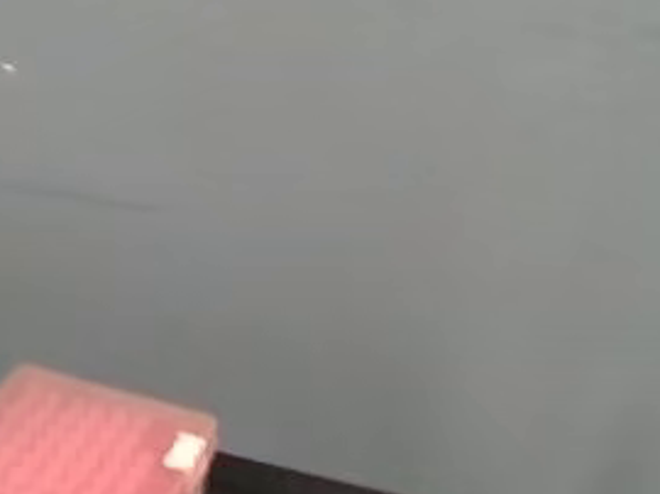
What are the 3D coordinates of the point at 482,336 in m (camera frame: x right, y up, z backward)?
(0.105, -0.063, -0.681)

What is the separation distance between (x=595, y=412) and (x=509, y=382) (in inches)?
2.47

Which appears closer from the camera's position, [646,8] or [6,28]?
[646,8]

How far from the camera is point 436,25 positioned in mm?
600

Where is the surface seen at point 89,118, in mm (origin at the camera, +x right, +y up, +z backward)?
(-166, 88, -655)

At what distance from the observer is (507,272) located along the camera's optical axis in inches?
25.91

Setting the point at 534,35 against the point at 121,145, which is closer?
the point at 534,35

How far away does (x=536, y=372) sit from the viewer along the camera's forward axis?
68.7cm

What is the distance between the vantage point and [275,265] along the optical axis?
0.682 m

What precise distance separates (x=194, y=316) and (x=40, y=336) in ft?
0.429

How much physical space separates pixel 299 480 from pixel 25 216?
14.90 inches

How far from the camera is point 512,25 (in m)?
0.594

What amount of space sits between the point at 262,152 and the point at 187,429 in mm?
334

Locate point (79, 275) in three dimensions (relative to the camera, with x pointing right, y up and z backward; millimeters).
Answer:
(-188, -21, -709)

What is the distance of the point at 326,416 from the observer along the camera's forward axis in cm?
72.9

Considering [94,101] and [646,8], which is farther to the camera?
[94,101]

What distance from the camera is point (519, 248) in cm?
65.0

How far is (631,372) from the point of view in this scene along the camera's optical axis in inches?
26.60

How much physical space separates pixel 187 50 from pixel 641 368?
0.373m

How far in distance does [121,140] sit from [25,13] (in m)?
0.104

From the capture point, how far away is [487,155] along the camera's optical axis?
627mm
